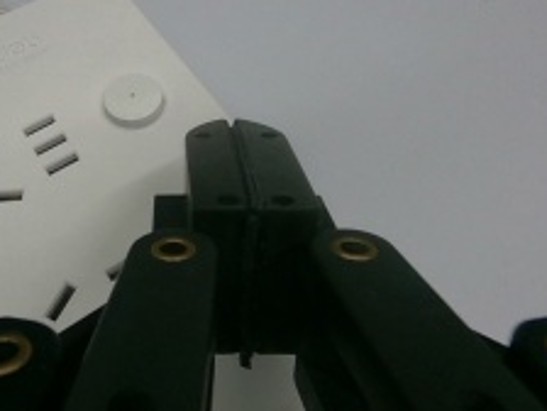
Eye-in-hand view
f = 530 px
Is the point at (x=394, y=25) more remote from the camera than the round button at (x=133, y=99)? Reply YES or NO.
YES.
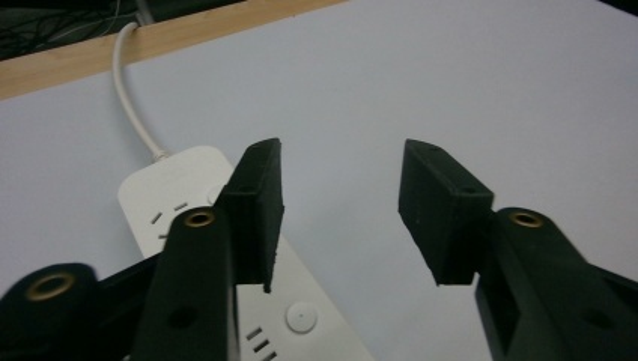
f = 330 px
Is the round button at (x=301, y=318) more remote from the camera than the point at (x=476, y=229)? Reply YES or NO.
YES.
